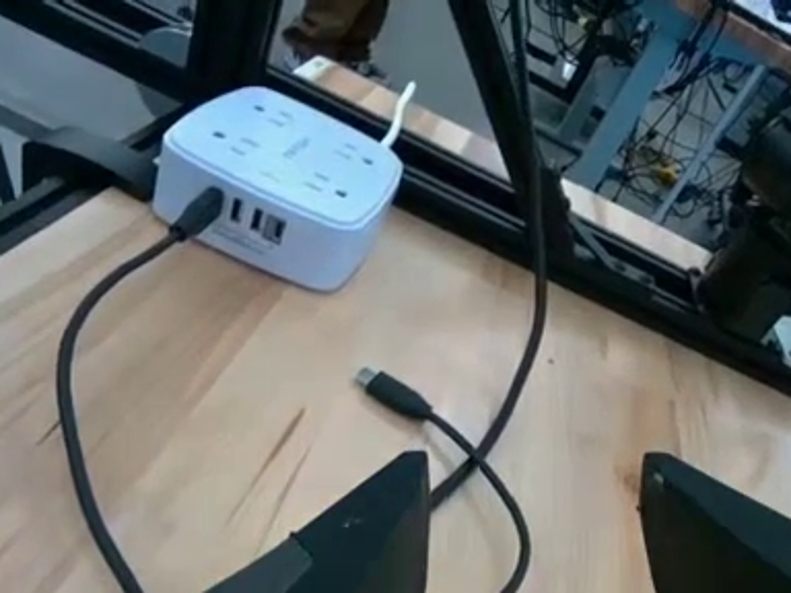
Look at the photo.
(1) Is the white charger block located at <303, 173> too wide for the robot's fingers, which open to 0.06 meters?
Solution: yes
(2) To get the small connector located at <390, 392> onto the white charger block located at <303, 173>, is the required image direction down or up?
Solution: up
